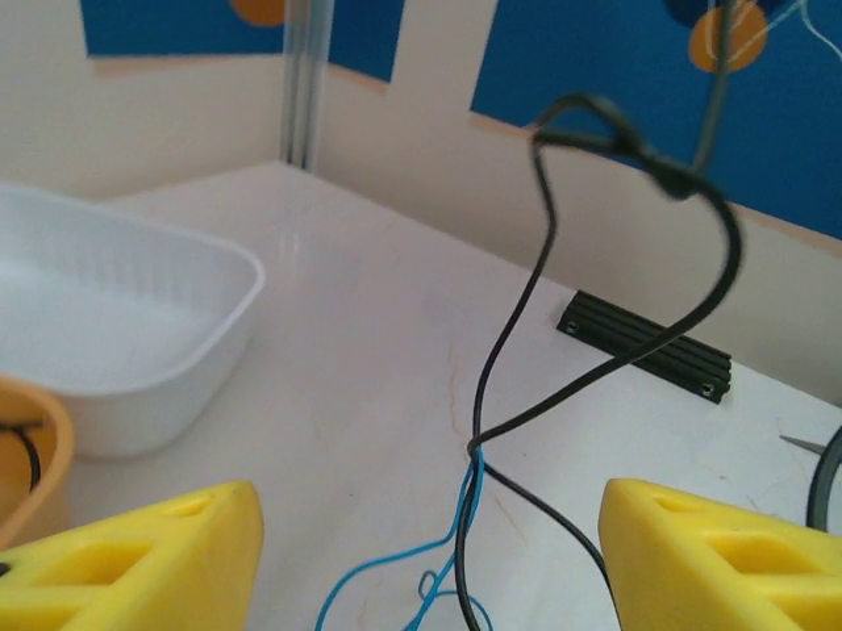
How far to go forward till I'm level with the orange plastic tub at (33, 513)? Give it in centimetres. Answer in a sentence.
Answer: Ignoring sideways offset, the orange plastic tub at (33, 513) is ahead of the fingertips along the tool axis by 6.5 centimetres.
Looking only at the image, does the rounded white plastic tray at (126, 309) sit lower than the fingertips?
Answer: No.
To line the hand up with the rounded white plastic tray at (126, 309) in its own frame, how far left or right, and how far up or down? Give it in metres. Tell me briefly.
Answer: Move 0.220 metres to the left and 0.088 metres down.
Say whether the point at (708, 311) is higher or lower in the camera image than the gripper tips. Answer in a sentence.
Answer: In the camera image, the point at (708, 311) appears higher than the gripper tips.
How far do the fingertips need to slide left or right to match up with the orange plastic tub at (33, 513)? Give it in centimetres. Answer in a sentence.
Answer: The side-to-side move that centers the gripper on the orange plastic tub at (33, 513) is 14.2 centimetres to the left.
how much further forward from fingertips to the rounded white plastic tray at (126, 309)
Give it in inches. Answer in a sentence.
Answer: The fingertips would draw level with the rounded white plastic tray at (126, 309) after a forward move of 10.7 inches.
